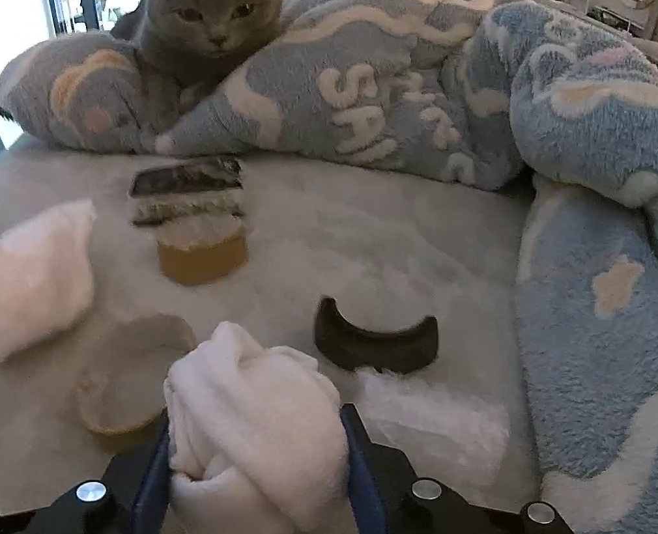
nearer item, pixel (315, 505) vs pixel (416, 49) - pixel (315, 505)
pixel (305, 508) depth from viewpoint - 0.083 m
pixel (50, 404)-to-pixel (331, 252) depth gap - 0.101 m
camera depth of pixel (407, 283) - 0.213 m
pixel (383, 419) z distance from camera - 0.123 m
